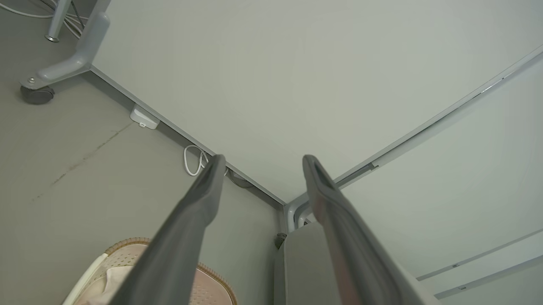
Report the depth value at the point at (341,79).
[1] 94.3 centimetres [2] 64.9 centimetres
2
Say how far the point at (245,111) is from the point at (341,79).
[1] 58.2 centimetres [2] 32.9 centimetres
2
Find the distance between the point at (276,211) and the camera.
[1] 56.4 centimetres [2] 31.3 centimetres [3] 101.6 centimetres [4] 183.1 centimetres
3
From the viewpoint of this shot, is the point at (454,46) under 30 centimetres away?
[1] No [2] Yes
1
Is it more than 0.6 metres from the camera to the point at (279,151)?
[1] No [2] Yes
2
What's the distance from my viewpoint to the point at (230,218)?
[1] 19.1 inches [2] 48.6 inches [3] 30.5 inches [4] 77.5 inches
3
